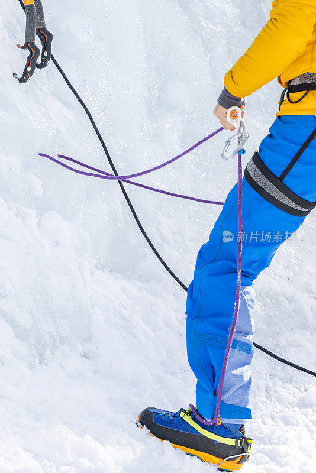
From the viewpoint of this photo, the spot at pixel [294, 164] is 159.1 centimetres away.
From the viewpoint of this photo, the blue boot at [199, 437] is 172.2 centimetres away.
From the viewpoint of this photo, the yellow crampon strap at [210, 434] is 170.6 centimetres away.
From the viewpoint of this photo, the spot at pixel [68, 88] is 223.9 centimetres away.
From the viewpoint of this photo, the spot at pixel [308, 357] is 232.4 centimetres away.
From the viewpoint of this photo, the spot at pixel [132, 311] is 210.4 centimetres away.
